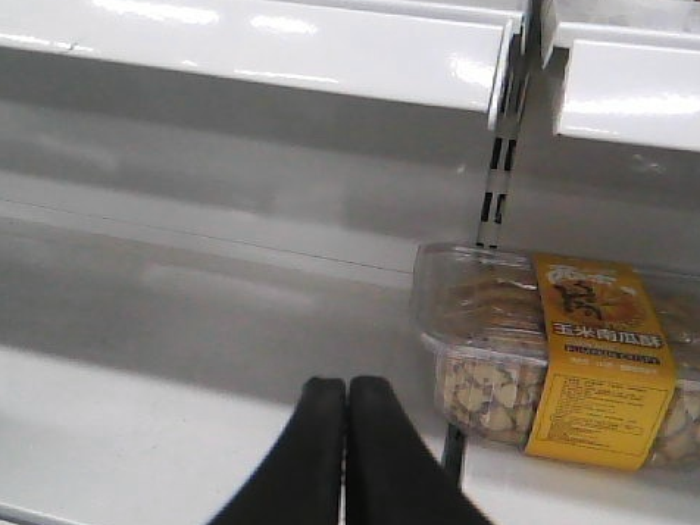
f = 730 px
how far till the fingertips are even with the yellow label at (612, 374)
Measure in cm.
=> 27.5 cm
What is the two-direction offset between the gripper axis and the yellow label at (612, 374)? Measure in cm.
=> right by 15.9 cm and down by 15.3 cm
